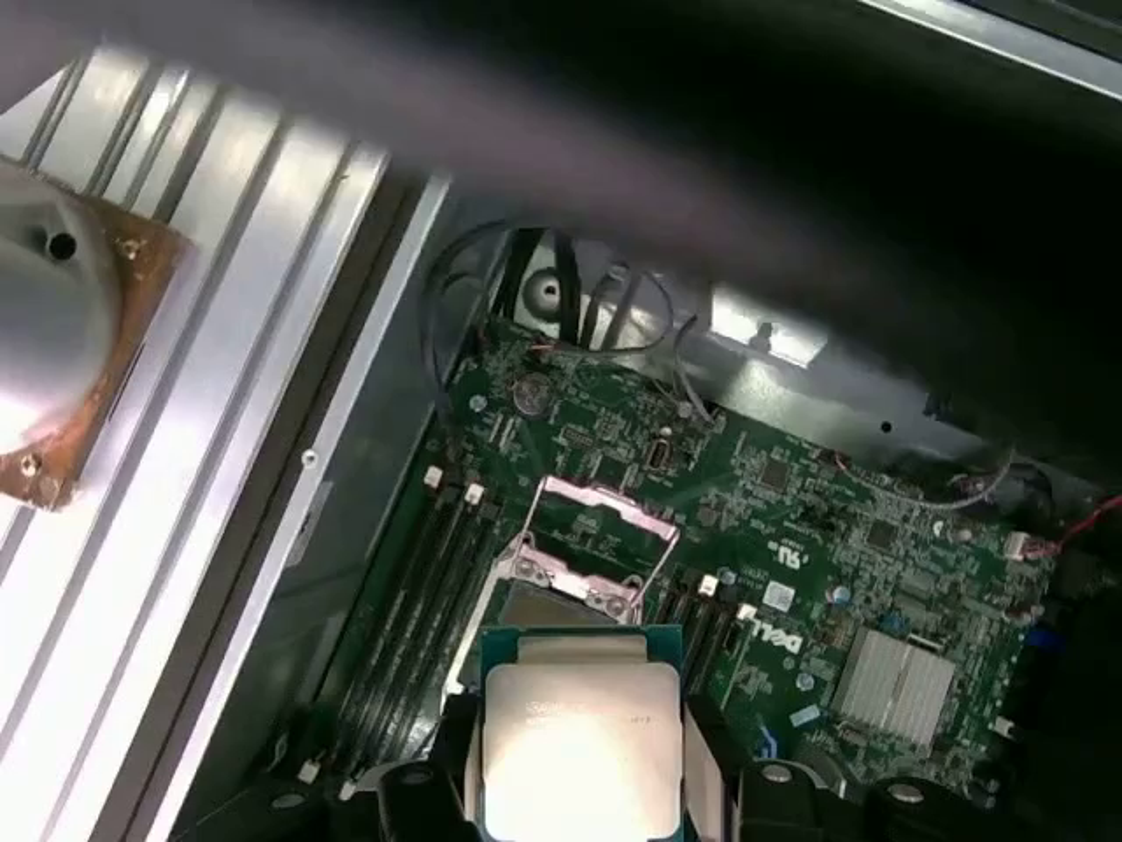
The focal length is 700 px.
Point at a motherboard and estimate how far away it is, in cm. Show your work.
Position in the image: (854, 618)
Edge pixels: (385, 530), (983, 757)
Apparent size = √((983 − 385)² + (757 − 530)²) = 640 px
True size ≈ 30.4 cm
Depth = focal length × true size / apparent size = 700 × 30.4 / 640 = 33.2 cm
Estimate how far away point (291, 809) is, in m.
0.097
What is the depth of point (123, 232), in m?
0.360
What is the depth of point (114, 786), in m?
0.178
